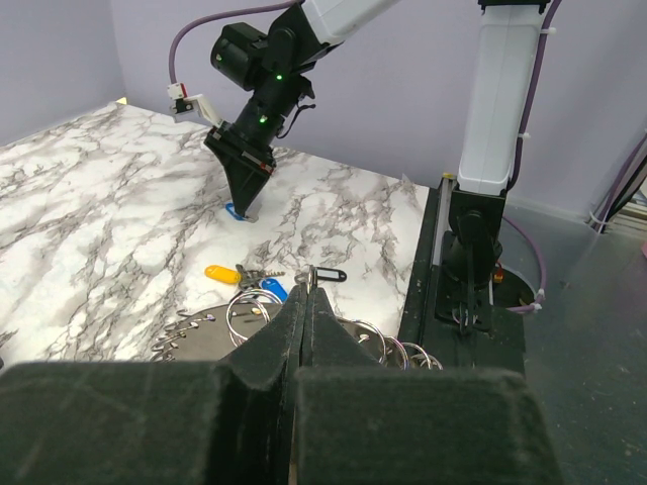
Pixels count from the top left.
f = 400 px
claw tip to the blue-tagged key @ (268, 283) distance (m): 0.360
